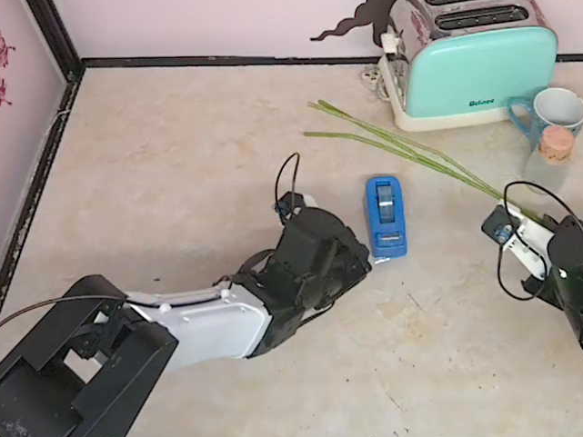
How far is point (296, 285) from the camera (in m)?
0.71
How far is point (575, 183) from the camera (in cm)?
105.9
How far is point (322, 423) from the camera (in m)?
0.83
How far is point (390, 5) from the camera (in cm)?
110.0
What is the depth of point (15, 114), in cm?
107.6
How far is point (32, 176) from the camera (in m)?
1.13
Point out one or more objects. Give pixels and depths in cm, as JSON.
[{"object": "mint green toaster", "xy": [457, 49], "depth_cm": 100.4}, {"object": "blue floral mug", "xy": [562, 106], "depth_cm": 105.8}]
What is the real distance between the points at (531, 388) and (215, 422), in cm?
41.0
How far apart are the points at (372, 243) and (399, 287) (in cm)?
7.5
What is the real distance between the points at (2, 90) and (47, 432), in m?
0.75
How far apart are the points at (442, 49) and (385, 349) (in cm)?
44.5
